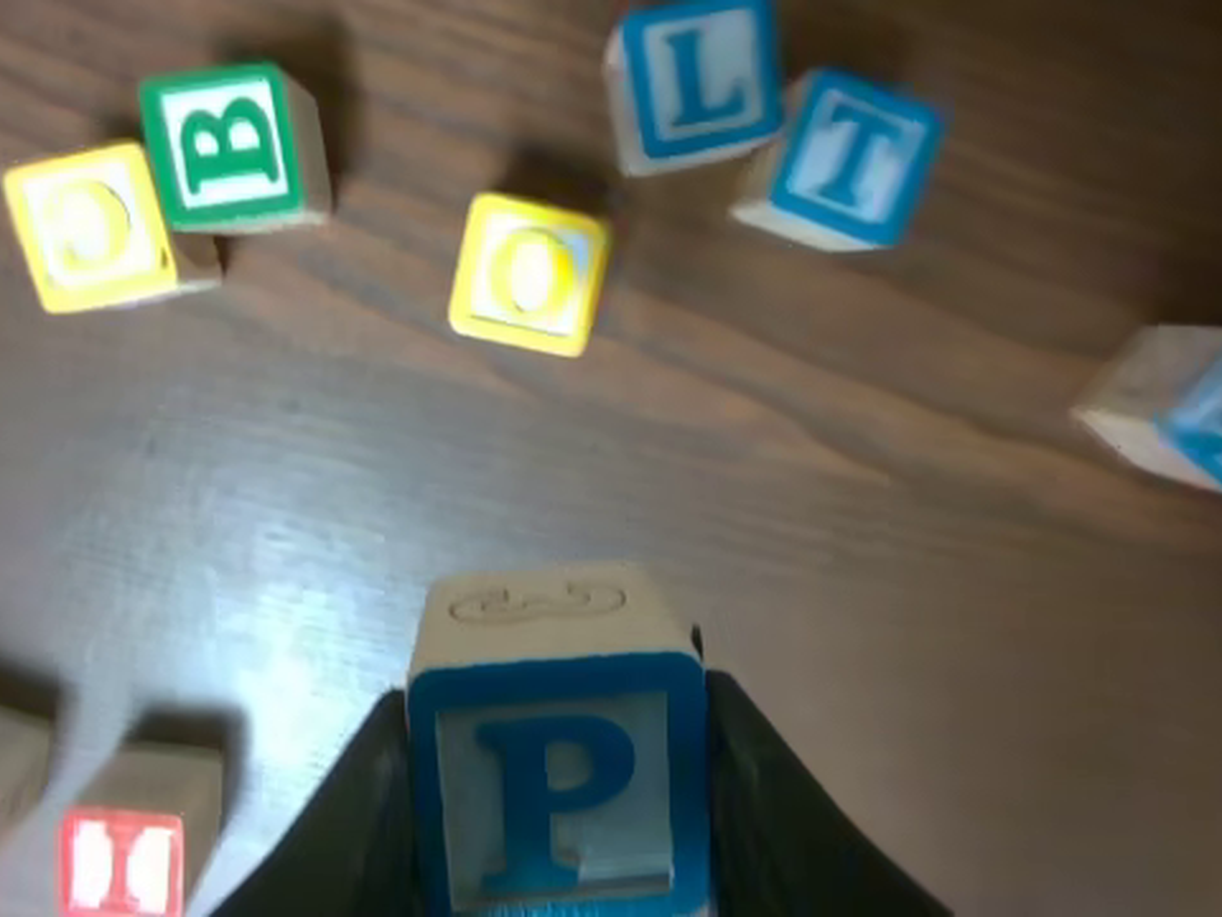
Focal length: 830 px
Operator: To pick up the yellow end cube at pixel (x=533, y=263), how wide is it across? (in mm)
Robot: 30 millimeters.
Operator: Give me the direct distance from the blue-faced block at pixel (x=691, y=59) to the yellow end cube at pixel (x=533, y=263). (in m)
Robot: 0.053 meters.
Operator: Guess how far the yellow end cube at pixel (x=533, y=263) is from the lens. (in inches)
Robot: 6.9 inches.
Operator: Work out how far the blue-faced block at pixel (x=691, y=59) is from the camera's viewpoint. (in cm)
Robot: 17.1 centimeters.
